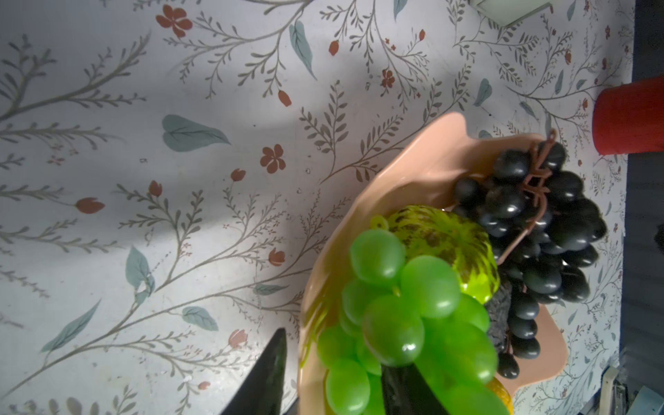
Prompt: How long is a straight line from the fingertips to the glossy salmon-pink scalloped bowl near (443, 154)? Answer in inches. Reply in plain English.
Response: Measured at the fingertips, my distance to the glossy salmon-pink scalloped bowl is 4.2 in.

